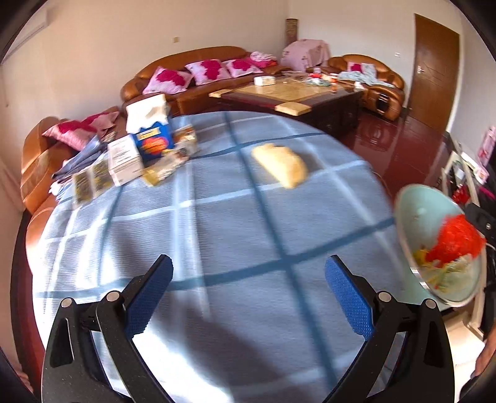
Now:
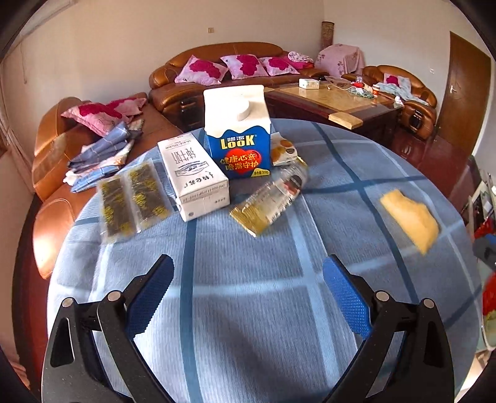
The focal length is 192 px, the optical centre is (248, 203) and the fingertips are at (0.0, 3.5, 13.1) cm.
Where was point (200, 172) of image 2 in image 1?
[125, 156]
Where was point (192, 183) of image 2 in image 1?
[119, 162]
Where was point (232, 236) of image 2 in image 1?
[140, 189]
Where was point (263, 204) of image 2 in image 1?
[157, 167]
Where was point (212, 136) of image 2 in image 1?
[131, 133]
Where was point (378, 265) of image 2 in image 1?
[234, 196]
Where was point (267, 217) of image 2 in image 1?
[157, 175]
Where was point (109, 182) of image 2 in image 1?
[79, 174]
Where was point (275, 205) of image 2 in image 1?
[164, 167]
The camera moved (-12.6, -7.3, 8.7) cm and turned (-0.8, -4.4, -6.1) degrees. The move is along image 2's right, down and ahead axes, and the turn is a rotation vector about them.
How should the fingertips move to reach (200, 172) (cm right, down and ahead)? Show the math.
Same point in image 1: (125, 156)
Lens distortion: too large to triangulate
Depth by eye ≈ 19.7 cm
Right of the camera = (x − centre x) × depth ÷ focal length = (200 − 248) × 19.7 ÷ 192 = -4.9 cm
Down from the camera = (y − centre y) × depth ÷ focal length = (172 − 203) × 19.7 ÷ 192 = -3.2 cm
From the fingertips = (right, down, depth) − fingertips = (-4.9, -3.2, 19.7) − (0.0, 3.5, 13.1) = (-4.9, -6.7, 6.6) cm
Is that point where the fingertips would close? no
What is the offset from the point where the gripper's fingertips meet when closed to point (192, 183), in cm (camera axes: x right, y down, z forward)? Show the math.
Same point in image 1: (119, 162)
Lens distortion: too large to triangulate
Depth by eye ≈ 18.4 cm
Right of the camera ≈ -5.5 cm
Down from the camera ≈ -2.0 cm
From the fingertips = (right, down, depth) − fingertips = (-5.5, -2.0, 18.4) − (0.0, 3.5, 13.1) = (-5.5, -5.5, 5.3) cm
Is that point where the fingertips would close? no
